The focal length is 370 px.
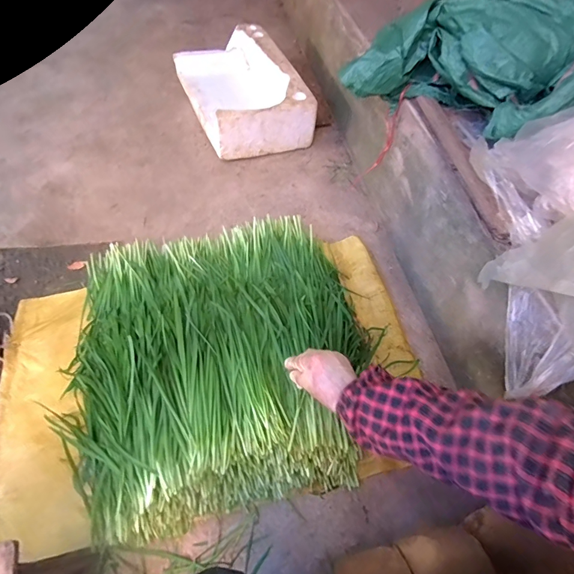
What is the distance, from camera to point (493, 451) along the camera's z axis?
372mm

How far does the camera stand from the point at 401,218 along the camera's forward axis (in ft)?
3.256

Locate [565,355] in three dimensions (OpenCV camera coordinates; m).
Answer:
(0.393, 0.097, 0.518)

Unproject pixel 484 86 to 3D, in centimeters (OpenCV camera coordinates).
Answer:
(39.3, -39.9, 73.2)

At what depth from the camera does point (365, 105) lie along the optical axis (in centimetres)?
112.2

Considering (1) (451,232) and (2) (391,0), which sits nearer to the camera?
(1) (451,232)

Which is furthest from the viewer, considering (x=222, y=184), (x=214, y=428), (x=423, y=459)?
(x=222, y=184)

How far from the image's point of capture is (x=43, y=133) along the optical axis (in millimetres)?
1279

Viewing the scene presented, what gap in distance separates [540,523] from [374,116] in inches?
40.29

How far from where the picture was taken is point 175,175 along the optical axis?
1218 mm

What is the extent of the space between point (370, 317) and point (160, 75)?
1377 mm

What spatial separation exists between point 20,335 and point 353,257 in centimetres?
84.6

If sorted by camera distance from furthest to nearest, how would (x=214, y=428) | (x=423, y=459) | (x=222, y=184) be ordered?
(x=222, y=184) > (x=214, y=428) > (x=423, y=459)

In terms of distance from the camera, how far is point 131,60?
1.669 meters

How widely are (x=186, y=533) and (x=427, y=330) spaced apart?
0.674 m

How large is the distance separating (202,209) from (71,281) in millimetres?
416

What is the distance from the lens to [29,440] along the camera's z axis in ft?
2.461

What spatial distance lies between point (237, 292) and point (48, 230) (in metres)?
0.663

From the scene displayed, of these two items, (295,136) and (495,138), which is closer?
(495,138)

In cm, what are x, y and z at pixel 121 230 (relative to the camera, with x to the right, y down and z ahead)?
(-48.0, -16.5, 106.6)

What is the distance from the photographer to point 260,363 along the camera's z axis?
0.659 meters

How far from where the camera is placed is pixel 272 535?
65.7 cm

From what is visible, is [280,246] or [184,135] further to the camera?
[184,135]
